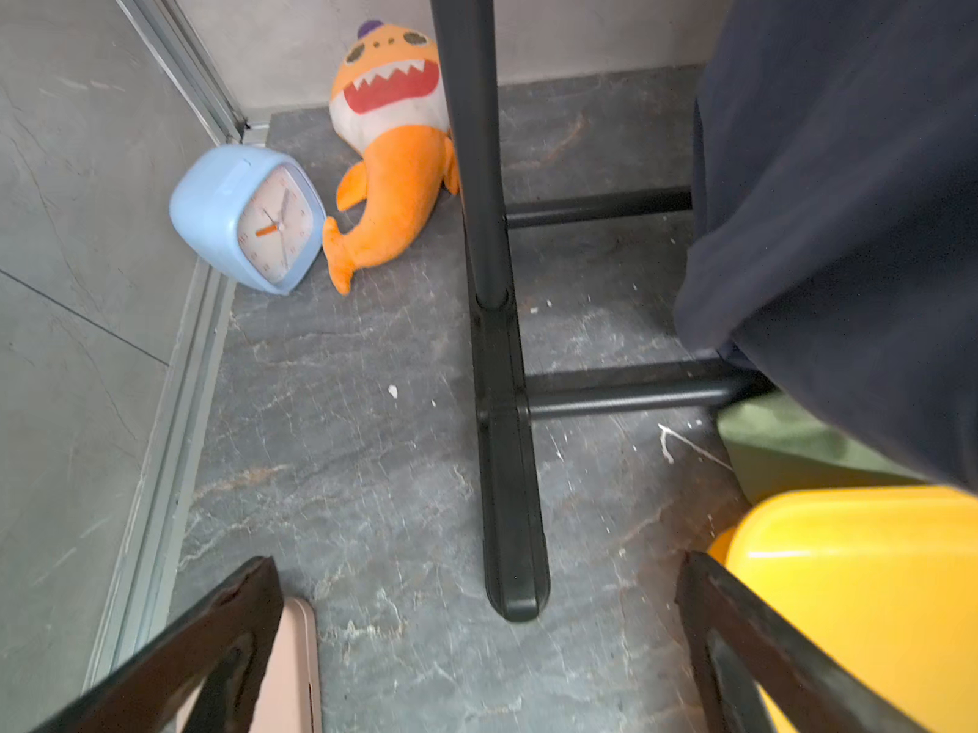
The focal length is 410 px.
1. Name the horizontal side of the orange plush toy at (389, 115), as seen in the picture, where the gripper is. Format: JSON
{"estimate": "right"}
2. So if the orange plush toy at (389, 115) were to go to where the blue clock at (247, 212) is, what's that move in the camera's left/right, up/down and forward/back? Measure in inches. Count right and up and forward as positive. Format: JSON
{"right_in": -3.8, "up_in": -3.3, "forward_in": -1.4}
